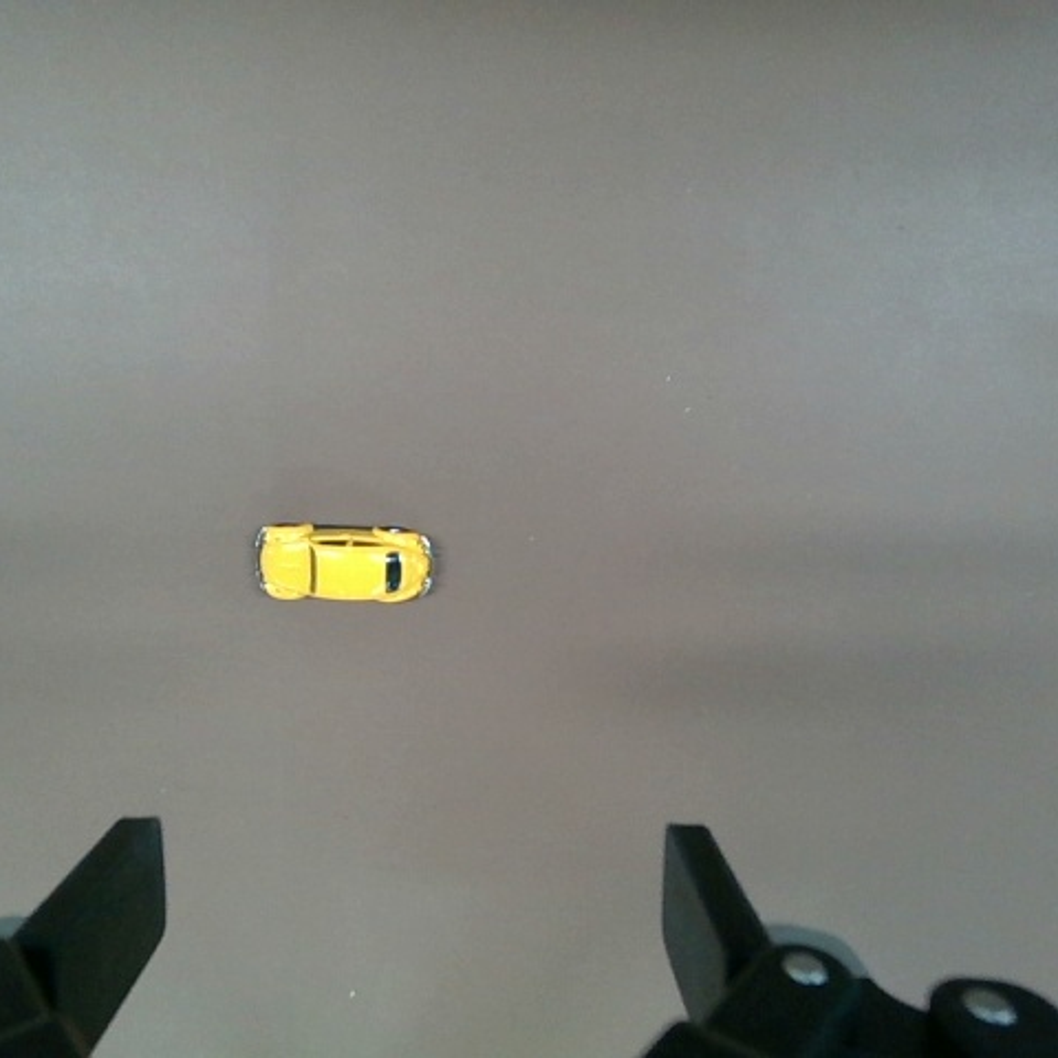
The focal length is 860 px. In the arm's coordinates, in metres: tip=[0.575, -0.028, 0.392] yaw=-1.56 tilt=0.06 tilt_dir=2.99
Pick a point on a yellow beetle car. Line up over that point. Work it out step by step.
Yellow beetle car: pixel (351, 563)
Where the gripper would land: (459, 521)
Gap right in the image ≈ -0.065 m
Gap up in the image ≈ -0.019 m
Image right, in the arm's axes = (cos(yaw), sin(yaw)) = (cos(-1.56), sin(-1.56)) = (0.011, -1.000)
Image up, in the arm's axes = (-sin(yaw), cos(yaw)) = (1.000, 0.011)
Move = gap right · image right + gap up · image up = -0.065 · (0.011, -1.000) + (-0.019) · (1.000, 0.011) = (-0.020, 0.065) m
Target = tip + move = (0.575, -0.028) + (-0.020, 0.065) = (0.555, 0.037) m
Length of the move = √((-0.020)² + 0.065²) = 0.068 m
Lined up already (within 0.02 m)? 0.068 ≥ 0.02, so no
